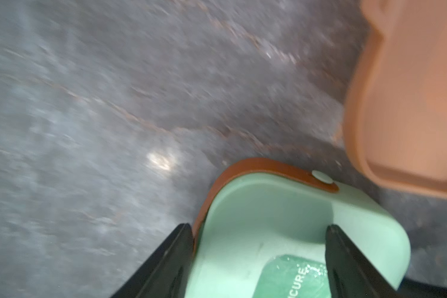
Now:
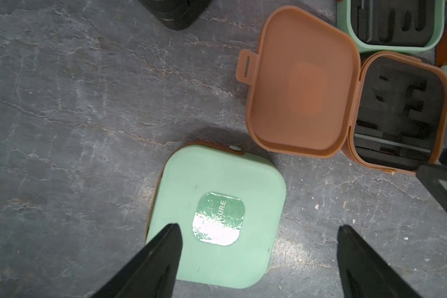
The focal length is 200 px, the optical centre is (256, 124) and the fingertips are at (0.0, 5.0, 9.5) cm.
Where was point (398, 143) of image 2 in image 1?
out of view
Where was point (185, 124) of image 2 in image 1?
[208, 102]
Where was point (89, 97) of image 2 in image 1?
[44, 30]
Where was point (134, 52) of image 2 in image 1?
out of view
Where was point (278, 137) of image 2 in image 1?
[390, 156]
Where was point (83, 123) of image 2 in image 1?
[33, 77]
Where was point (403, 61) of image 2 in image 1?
out of view
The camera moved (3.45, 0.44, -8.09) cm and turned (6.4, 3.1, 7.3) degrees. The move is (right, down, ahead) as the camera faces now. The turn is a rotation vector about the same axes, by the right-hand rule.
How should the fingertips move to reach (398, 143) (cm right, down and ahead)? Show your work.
In image 1: out of view, so can't triangulate
Estimated depth ≈ 20.7 cm
Right of the camera ≈ 14.7 cm
Down from the camera ≈ 1.8 cm
From the fingertips = (right, down, depth) − fingertips = (14.7, 1.8, 20.7) − (0.0, 5.0, 9.5) = (14.7, -3.2, 11.2) cm
Would the fingertips close on that exact spot? no
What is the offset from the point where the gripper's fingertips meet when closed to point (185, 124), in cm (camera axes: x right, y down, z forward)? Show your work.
In image 1: (208, 102)
Lens distortion: small
With the camera's turn undone = (208, 102) rotated by (-6.4, -3.1, -7.3) degrees = (196, 131)
Shift in x = 196 − 185 = 11 px
Pixels from centre = 196 − 256 = -60 px
Depth = (focal length × move right − pixels from centre × move ahead) ÷ shift = (200 × 3.45 − (-60) × (-8.09)) ÷ 11 = (690 − 485.4) ÷ 11 = 204.6 ÷ 11 = 18.6 cm
Right of the camera = (x − centre x) × depth ÷ focal length = (185 − 256) × 18.6 ÷ 200 = -6.6 cm
Down from the camera = (y − centre y) × depth ÷ focal length = (124 − 124) × 18.6 ÷ 200 = 0.0 cm
From the fingertips = (right, down, depth) − fingertips = (-6.6, 0.0, 18.6) − (0.0, 5.0, 9.5) = (-6.6, -5.0, 9.1) cm
Would the fingertips close on that exact spot? no
